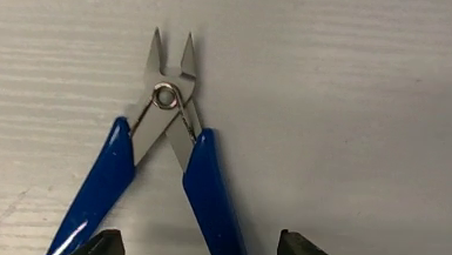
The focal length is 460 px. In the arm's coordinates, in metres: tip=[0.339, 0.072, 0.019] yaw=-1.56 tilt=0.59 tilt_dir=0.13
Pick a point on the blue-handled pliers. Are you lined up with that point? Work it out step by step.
Blue-handled pliers: pixel (211, 188)
Going straight down, the gripper lands at: (199, 233)
Error right in the picture ≈ 0.004 m
Error up in the picture ≈ 0.015 m
Picture right, in the arm's axes = (cos(yaw), sin(yaw)) = (cos(-1.56), sin(-1.56)) = (0.011, -1.000)
Picture up, in the arm's axes = (-sin(yaw), cos(yaw)) = (1.000, 0.011)
Move = error right * picture right + error up * picture up = 0.004 * (0.011, -1.000) + 0.015 * (1.000, 0.011) = (0.015, -0.004) m
Goal = tip + move = (0.339, 0.072) + (0.015, -0.004) = (0.354, 0.068) m
Length of the move = sqrt(0.015^2 + (-0.004)^2) = 0.016 m
Lined up (within 0.02 m)? 0.016 < 0.02, so yes
